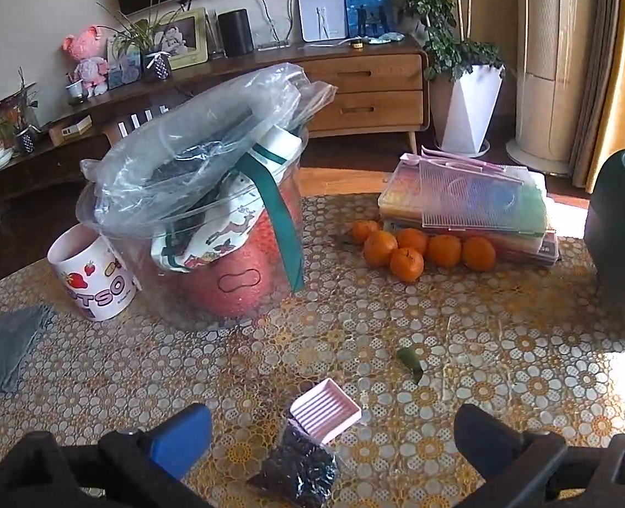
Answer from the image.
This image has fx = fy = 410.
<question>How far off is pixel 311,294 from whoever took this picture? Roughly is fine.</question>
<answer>Roughly 41cm from the viewpoint.</answer>
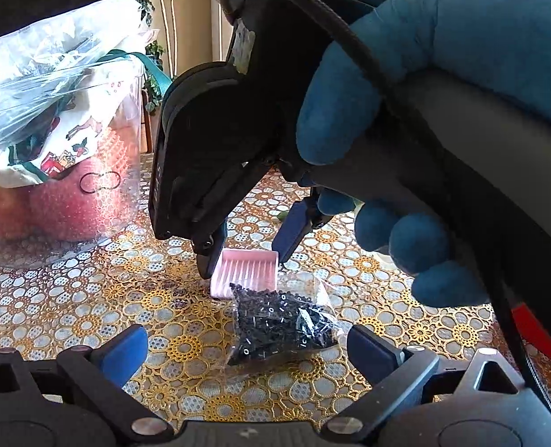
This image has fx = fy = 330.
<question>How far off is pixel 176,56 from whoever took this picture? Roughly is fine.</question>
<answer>Roughly 147cm from the viewpoint.</answer>
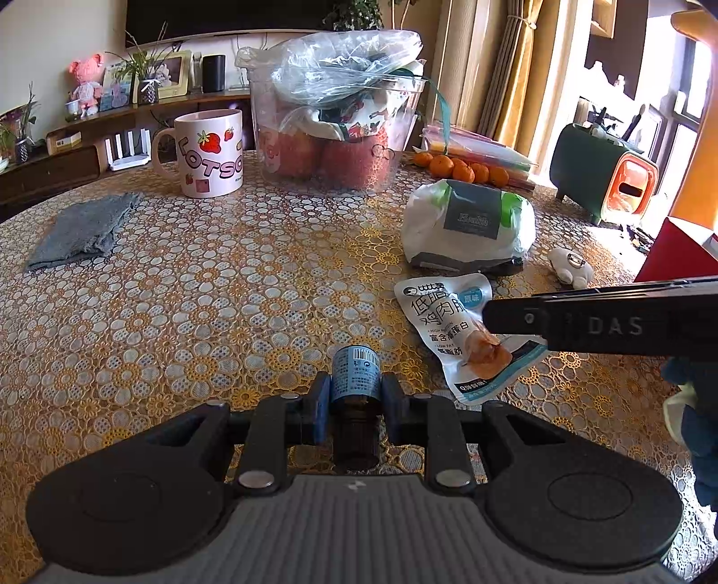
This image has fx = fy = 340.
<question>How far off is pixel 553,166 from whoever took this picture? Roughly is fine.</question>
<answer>Roughly 49cm from the viewpoint.</answer>
